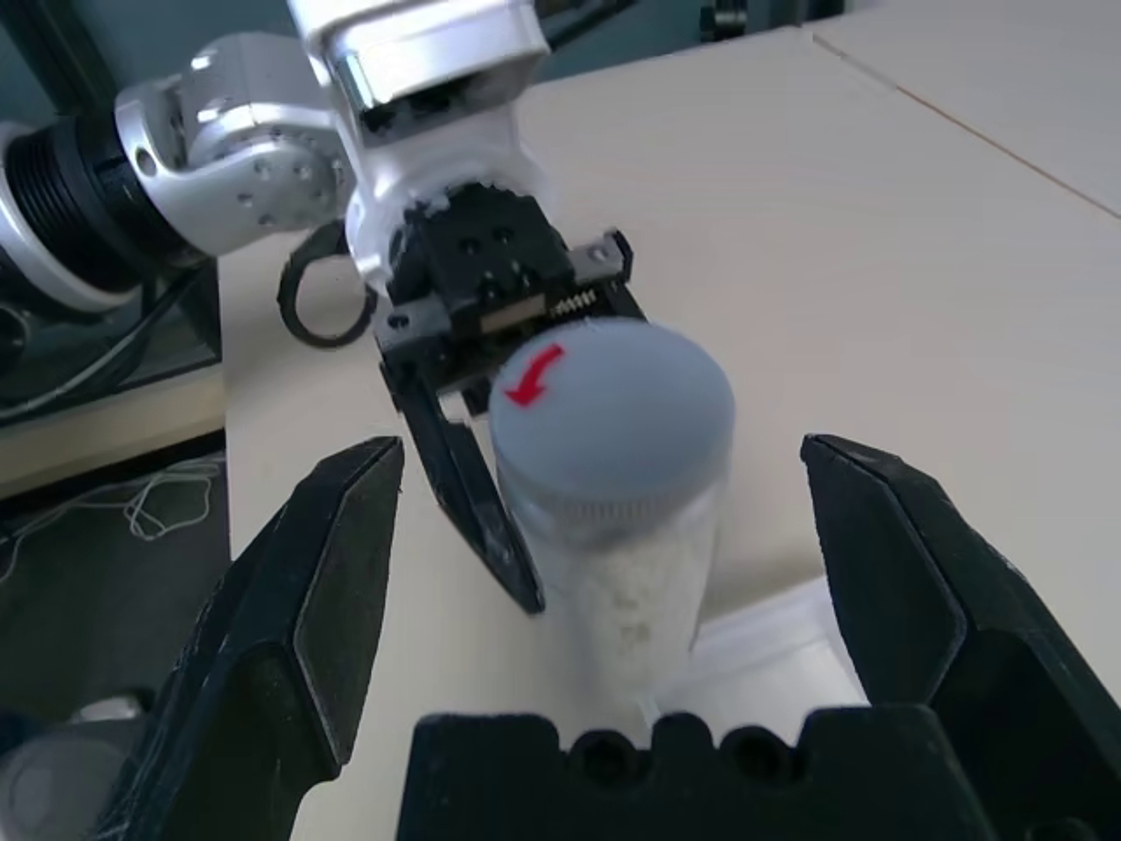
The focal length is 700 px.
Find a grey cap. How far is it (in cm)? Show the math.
Position in the image: (613, 410)
Edges: (491, 421), (733, 421)
Size in pixels = 733 − 491 = 242 px
True size ≈ 5.2 cm
Distance from the camera = focal length × true size / size in pixels = 700 × 5.2 / 242 = 15.0 cm
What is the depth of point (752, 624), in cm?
29.0
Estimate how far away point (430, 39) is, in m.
0.157
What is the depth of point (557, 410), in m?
0.152
